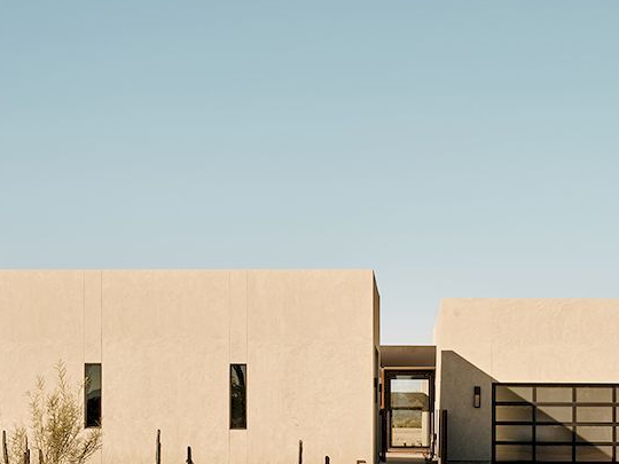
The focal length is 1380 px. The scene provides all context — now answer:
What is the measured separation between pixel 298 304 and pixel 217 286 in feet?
6.47

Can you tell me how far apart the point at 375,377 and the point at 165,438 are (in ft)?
20.4

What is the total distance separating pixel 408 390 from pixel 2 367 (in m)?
27.8

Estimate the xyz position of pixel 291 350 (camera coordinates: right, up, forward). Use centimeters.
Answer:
(-42, -274, 3212)

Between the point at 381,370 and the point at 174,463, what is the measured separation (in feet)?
39.1

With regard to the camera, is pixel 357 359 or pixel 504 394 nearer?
pixel 357 359

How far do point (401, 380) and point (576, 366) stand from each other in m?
17.0

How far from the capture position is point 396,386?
5736cm

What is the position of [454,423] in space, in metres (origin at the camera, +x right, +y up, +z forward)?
(3.95, -5.23, 38.10)

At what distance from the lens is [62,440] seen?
18.2 metres

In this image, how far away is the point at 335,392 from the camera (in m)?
32.1

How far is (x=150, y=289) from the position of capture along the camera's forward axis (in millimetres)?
32558

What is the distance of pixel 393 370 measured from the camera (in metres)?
46.8

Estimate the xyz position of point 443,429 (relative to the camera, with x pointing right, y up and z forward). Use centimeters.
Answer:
(349, -516, 3648)

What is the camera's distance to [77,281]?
108 ft

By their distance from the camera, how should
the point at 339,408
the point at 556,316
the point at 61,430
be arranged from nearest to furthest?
the point at 61,430 → the point at 339,408 → the point at 556,316

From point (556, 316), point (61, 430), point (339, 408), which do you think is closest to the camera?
point (61, 430)

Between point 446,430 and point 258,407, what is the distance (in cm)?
787

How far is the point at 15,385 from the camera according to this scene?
108 ft

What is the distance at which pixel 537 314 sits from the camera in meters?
38.1

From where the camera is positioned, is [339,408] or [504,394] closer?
[339,408]

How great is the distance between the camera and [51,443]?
18.2 metres
